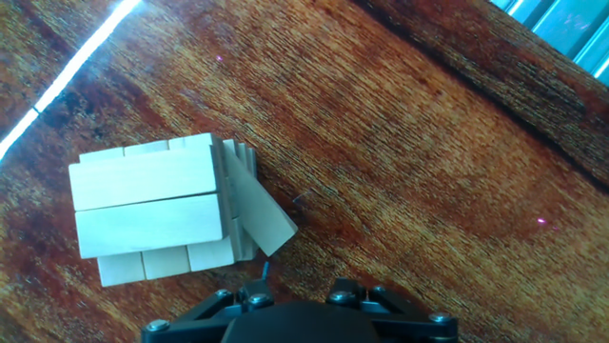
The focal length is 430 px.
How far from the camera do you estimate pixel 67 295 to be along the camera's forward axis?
1.092 ft

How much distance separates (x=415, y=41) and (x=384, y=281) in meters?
0.185

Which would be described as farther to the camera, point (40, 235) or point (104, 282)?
point (40, 235)

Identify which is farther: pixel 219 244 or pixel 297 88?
pixel 297 88

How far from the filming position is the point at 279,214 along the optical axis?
0.274 m

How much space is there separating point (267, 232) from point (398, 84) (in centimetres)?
15.3

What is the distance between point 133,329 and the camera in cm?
33.2

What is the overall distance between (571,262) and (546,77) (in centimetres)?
14.0

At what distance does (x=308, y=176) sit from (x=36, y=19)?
246 mm

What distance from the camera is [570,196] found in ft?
1.068

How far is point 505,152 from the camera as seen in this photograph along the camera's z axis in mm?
327

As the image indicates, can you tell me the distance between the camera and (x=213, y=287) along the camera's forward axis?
33.2 cm

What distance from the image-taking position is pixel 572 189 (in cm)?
32.6

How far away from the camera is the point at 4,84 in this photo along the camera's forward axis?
0.337 metres

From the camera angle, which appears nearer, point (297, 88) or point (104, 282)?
point (104, 282)

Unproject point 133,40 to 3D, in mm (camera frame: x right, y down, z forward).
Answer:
(-135, -99, 335)

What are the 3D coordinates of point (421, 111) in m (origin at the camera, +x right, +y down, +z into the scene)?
(0.087, -0.043, 0.330)

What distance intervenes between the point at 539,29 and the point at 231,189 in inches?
10.25

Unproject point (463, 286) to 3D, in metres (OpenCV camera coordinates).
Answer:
(0.118, 0.089, 0.326)

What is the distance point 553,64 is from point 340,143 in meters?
0.172

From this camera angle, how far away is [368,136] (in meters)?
0.331
